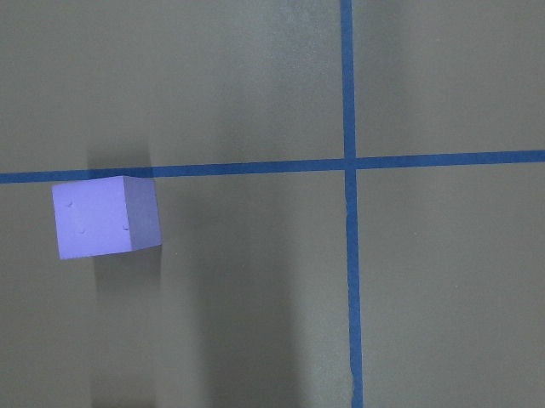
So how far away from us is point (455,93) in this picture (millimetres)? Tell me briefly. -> Estimated at 339 mm.
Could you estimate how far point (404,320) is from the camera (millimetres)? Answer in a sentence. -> The depth is 343 mm.
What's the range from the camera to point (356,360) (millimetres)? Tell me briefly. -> Somewhere near 347 mm.
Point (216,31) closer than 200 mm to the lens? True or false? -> false
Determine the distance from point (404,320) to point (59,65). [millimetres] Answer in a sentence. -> The distance is about 399 mm.
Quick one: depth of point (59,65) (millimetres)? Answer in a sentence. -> It's about 377 mm away.
